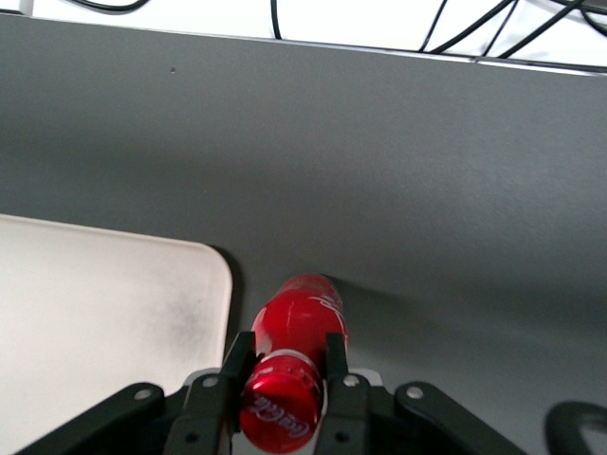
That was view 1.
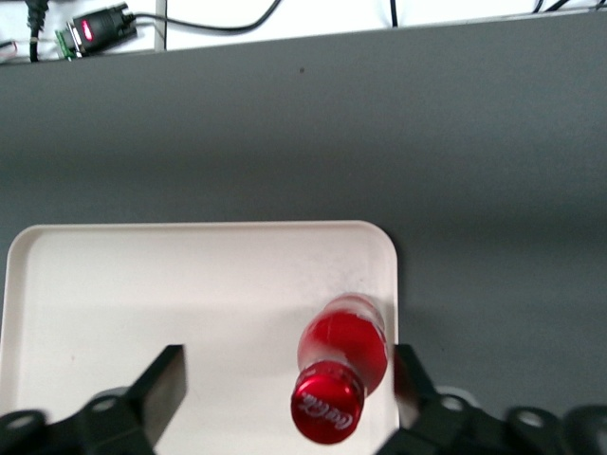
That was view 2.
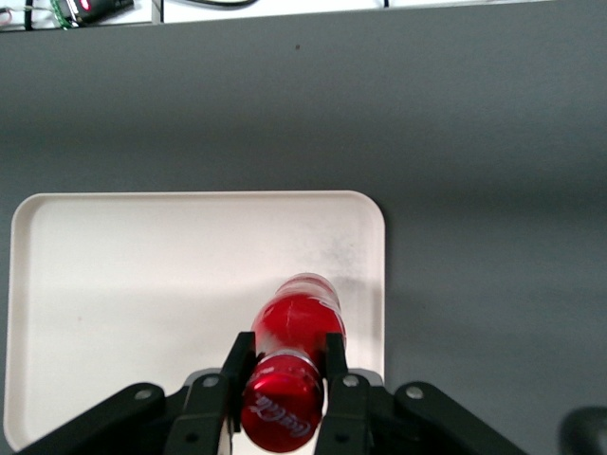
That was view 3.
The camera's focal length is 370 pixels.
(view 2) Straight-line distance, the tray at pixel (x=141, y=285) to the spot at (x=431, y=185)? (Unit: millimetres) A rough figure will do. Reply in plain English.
Measured point to point, the tray at pixel (x=141, y=285) and the spot at (x=431, y=185) are 284 millimeters apart.

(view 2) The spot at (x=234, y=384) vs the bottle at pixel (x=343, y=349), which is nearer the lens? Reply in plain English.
In the depth comparison of the spot at (x=234, y=384) and the bottle at pixel (x=343, y=349), the closer one is the bottle at pixel (x=343, y=349).

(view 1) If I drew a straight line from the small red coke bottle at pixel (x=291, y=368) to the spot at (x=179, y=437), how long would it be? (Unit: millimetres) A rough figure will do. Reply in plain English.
The actual distance between the small red coke bottle at pixel (x=291, y=368) and the spot at (x=179, y=437) is close to 51 millimeters.

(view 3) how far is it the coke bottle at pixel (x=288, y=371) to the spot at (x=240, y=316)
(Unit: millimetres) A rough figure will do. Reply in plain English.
As the crow flies, the coke bottle at pixel (x=288, y=371) to the spot at (x=240, y=316) is 247 millimeters.

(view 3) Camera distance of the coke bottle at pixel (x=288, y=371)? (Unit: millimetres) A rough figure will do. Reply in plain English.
The scene depth at the coke bottle at pixel (x=288, y=371) is 121 millimeters.

